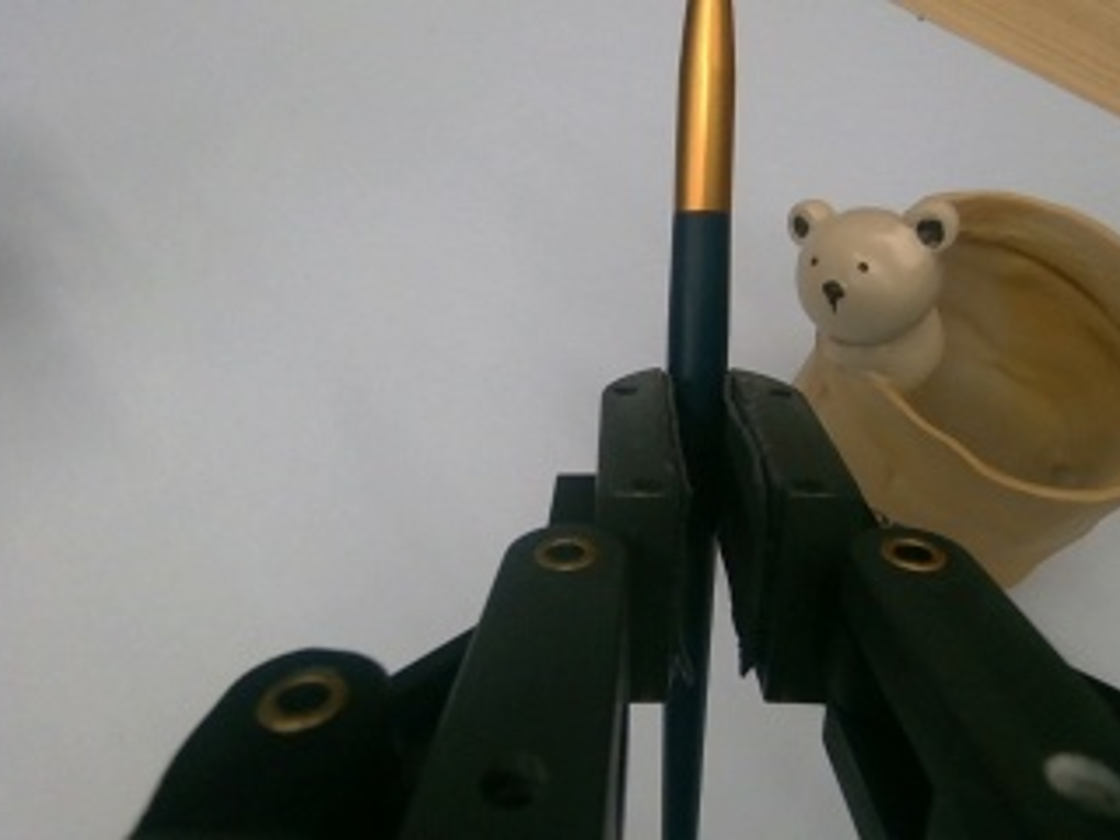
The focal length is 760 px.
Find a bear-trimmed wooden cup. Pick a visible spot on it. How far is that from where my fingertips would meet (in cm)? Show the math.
Where the fingertips would meet: at (695, 464), depth ≈ 11.2 cm
Bear-trimmed wooden cup: at (1065, 397), depth ≈ 20.1 cm
Ahead = object depth − fingertip depth = 20.1 − 11.2 = 8.9 cm
Right of the fingertips ≈ 10.5 cm
Down from the fingertips ≈ -1.2 cm
Total distance = √(ahead² + right² + down²) = √(8.9² + 10.5² + (-1.2)²) = 13.8 cm
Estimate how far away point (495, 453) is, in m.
0.244
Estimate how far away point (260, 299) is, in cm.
28.2
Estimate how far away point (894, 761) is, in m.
0.061
